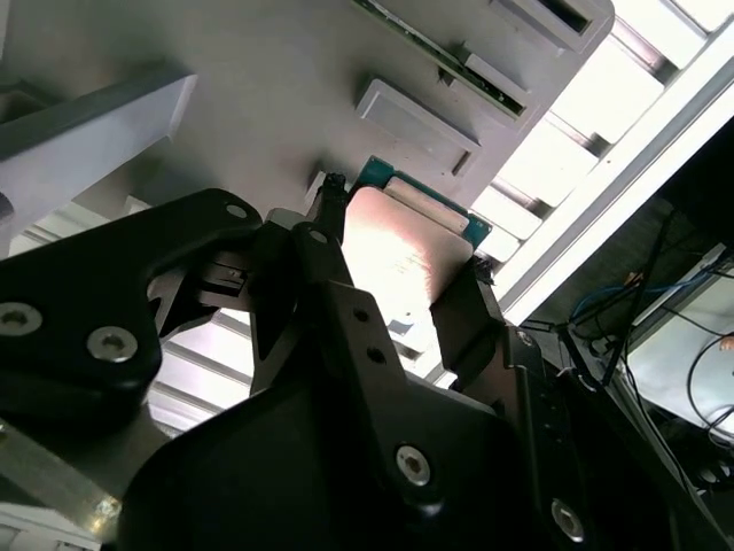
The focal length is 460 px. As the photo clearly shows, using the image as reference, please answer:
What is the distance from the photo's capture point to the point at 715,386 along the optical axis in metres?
1.272

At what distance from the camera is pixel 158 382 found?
0.316 meters

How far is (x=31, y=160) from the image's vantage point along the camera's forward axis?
0.366 ft

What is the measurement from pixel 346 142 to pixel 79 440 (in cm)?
17.8

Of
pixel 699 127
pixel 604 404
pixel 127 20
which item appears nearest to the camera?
pixel 604 404

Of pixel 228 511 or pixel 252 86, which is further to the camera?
pixel 252 86

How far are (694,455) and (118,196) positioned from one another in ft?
6.313

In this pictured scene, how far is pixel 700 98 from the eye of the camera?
205 millimetres

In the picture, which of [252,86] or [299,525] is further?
[252,86]

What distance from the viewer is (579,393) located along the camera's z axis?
10.4 centimetres

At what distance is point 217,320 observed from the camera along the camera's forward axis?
0.284m

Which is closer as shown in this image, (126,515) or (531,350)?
(126,515)

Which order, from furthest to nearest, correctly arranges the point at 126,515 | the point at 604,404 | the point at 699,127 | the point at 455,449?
the point at 699,127
the point at 604,404
the point at 455,449
the point at 126,515

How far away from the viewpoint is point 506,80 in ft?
0.579

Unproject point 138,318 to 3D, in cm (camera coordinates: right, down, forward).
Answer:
(-3.5, 0.7, 6.9)

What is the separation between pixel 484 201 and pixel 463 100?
55 millimetres

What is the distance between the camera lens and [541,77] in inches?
7.70

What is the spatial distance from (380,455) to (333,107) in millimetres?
176

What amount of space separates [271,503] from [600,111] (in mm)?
221

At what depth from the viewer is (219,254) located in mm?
100

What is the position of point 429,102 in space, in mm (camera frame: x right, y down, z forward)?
(29, -76, 203)

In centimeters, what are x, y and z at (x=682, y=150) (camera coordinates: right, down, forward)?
(15.4, -5.9, 21.8)

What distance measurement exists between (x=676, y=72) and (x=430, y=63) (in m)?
0.111
